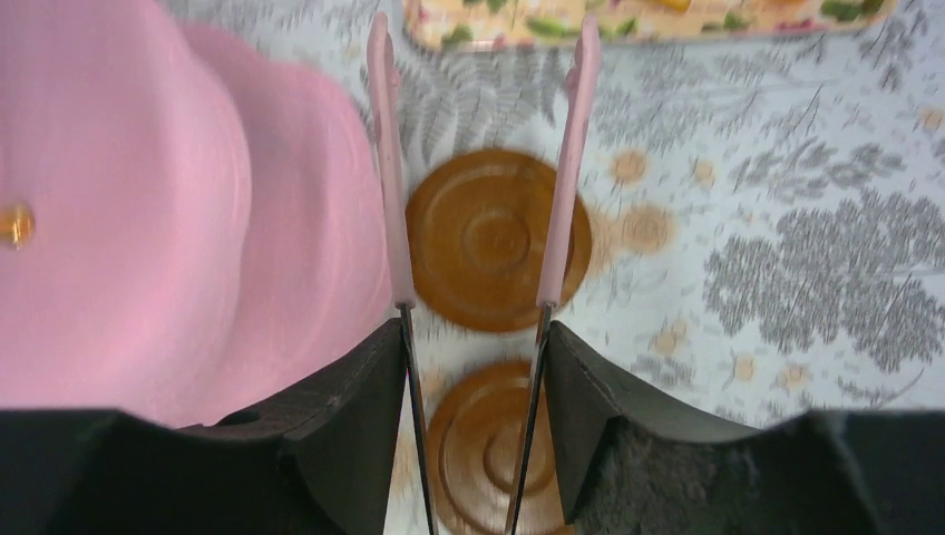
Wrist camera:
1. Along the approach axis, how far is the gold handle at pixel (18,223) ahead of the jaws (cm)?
Along where the gripper points, the separation between its tips and the gold handle at pixel (18,223) is 4.6 cm.
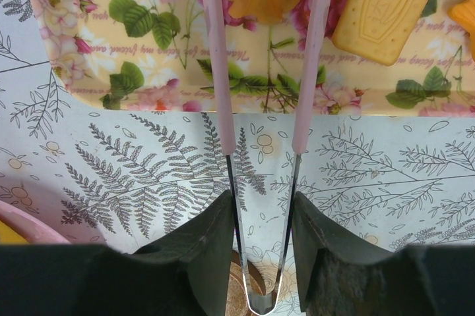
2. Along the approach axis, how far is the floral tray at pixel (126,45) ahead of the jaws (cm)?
Along where the gripper points, the separation between its tips and the floral tray at pixel (126,45) is 6.4 cm.
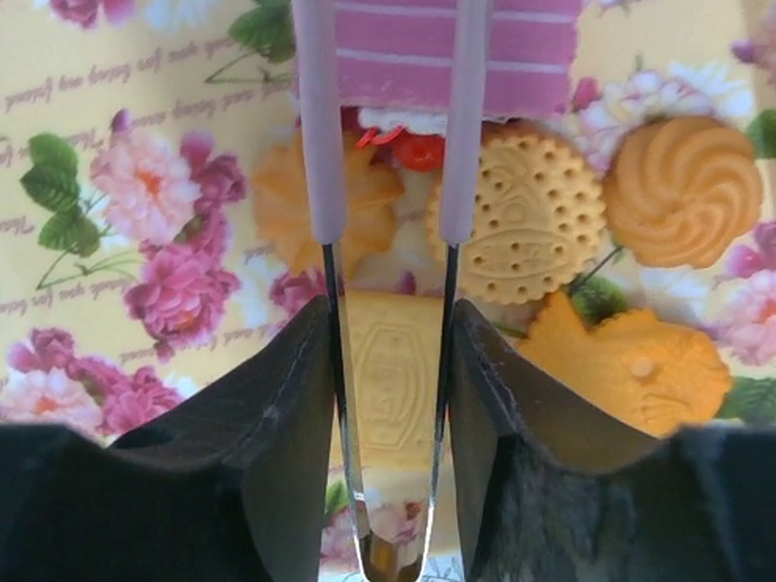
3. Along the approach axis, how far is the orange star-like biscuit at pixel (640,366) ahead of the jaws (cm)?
Along where the gripper points, the separation between its tips and the orange star-like biscuit at pixel (640,366) is 0.8 cm.
